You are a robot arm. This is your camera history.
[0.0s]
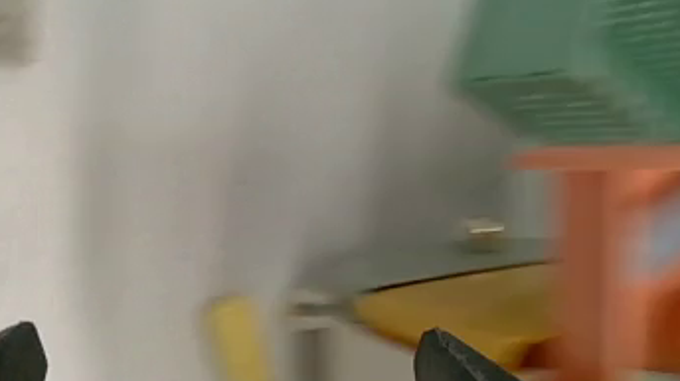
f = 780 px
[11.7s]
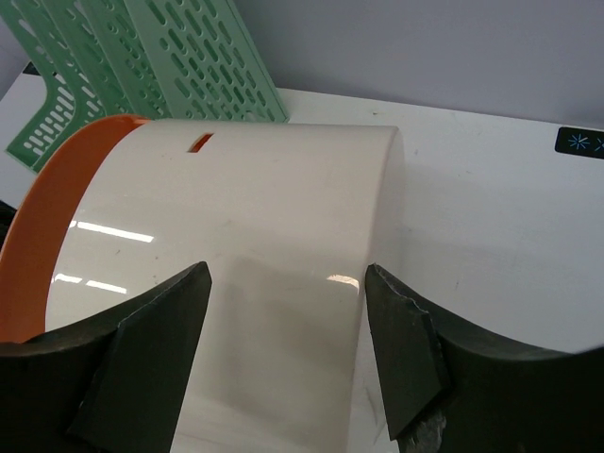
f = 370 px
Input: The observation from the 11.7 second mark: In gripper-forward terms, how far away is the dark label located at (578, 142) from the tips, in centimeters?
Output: Roughly 24.5 centimetres.
